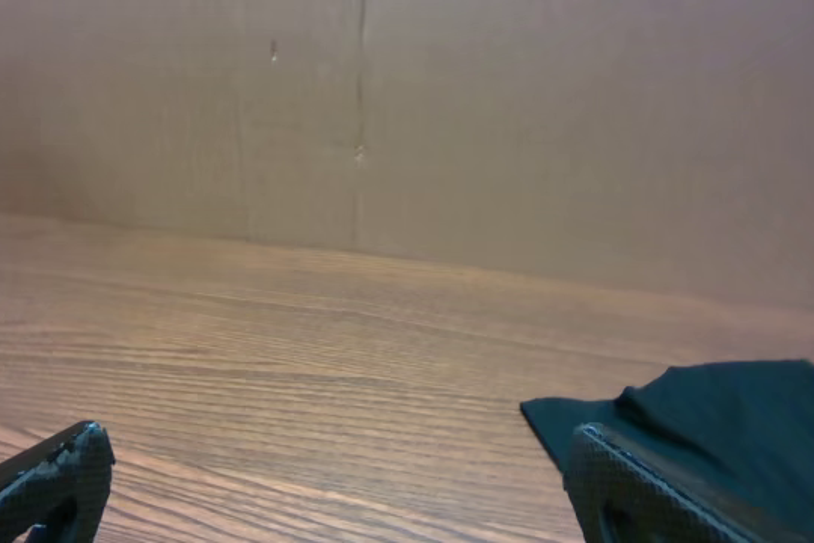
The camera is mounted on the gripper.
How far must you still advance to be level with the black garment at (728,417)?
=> 21.5 centimeters
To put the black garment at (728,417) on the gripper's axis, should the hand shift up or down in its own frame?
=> Down
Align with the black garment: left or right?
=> Right
